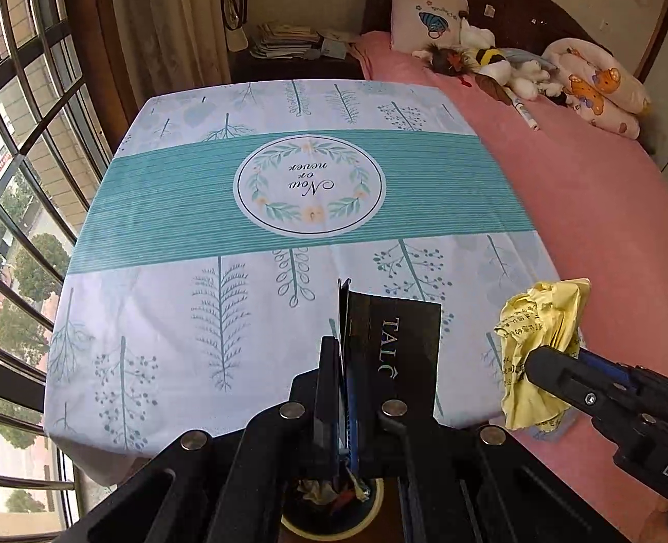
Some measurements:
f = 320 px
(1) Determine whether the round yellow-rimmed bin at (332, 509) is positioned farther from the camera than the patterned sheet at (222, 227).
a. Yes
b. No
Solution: a. Yes
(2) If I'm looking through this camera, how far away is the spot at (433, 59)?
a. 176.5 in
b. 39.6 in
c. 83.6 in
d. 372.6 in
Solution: b. 39.6 in
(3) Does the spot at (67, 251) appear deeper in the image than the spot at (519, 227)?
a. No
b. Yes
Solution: b. Yes
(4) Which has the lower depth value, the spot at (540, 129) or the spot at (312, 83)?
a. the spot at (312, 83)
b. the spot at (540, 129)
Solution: a. the spot at (312, 83)
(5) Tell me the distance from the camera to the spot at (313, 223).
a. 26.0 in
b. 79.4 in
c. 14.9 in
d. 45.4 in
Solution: c. 14.9 in
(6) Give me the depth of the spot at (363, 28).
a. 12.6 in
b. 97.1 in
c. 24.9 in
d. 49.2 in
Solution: d. 49.2 in
